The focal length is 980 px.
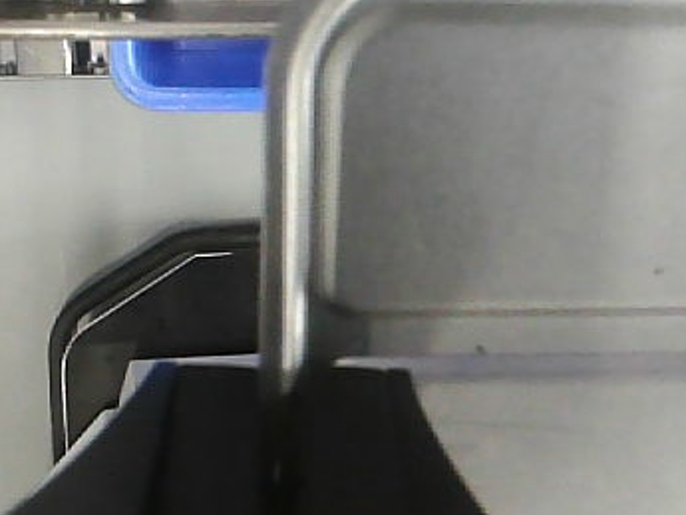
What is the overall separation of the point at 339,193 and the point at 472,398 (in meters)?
0.037

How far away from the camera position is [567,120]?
130 millimetres

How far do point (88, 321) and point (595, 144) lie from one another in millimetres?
684

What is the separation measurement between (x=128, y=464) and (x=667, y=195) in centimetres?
8.3

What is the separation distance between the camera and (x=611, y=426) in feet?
0.488

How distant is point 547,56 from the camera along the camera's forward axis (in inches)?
4.92

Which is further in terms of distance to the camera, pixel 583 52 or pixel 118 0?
pixel 118 0

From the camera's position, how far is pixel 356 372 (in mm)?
115

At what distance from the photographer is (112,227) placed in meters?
0.945

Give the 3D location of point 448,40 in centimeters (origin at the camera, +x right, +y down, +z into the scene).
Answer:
(1.3, -2.7, 12.1)

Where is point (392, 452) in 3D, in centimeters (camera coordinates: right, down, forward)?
(0.5, 2.0, 10.0)

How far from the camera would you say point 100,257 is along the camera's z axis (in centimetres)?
95.0

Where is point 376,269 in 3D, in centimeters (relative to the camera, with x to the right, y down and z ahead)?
(0.4, 0.2, 13.1)

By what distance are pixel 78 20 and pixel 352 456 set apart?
0.145m

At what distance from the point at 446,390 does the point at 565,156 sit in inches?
1.43

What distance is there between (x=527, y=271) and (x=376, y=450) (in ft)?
0.158

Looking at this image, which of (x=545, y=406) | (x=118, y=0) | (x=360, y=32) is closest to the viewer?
(x=360, y=32)

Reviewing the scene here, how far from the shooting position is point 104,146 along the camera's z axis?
3.034 ft

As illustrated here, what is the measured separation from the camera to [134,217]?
948mm

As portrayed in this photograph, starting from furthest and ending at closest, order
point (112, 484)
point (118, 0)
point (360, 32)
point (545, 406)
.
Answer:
point (118, 0) → point (545, 406) → point (360, 32) → point (112, 484)

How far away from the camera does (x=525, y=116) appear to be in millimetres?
128

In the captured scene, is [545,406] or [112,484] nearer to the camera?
[112,484]
